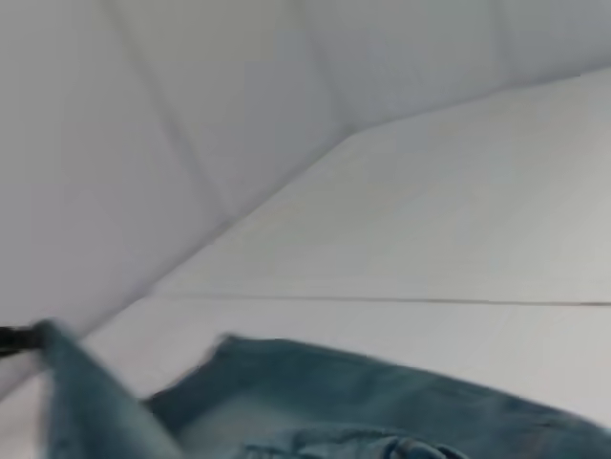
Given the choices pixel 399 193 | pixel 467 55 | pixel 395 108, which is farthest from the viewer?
pixel 395 108

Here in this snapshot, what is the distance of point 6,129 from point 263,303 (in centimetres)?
45.7

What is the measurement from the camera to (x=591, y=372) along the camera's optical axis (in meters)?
0.345

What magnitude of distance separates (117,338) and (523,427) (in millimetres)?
623

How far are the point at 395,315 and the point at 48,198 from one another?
1.926ft

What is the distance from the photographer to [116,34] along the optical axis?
926mm

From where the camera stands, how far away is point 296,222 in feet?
2.938

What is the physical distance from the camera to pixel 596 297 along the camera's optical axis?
403 mm

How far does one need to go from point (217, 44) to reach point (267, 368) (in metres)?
0.706

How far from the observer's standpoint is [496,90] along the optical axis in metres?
0.973

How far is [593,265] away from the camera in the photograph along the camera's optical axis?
438 millimetres

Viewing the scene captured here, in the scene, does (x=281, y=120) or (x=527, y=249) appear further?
(x=281, y=120)

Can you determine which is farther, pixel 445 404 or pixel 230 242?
pixel 230 242

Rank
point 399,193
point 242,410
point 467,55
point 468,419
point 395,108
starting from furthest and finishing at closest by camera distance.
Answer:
point 395,108 → point 467,55 → point 399,193 → point 242,410 → point 468,419

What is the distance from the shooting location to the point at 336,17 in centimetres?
106.5

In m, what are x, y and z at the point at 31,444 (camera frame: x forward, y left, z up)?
(0.636, 0.306, -0.232)

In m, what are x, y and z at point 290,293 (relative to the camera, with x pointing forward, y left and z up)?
(0.669, 0.025, -0.072)

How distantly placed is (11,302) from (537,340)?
2.344 ft

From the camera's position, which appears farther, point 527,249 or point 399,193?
point 399,193

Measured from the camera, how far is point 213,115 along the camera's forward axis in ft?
3.427

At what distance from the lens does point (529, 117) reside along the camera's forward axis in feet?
2.666

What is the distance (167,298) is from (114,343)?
100mm

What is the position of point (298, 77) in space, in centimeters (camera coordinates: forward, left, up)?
(117.5, 2.7, 31.0)
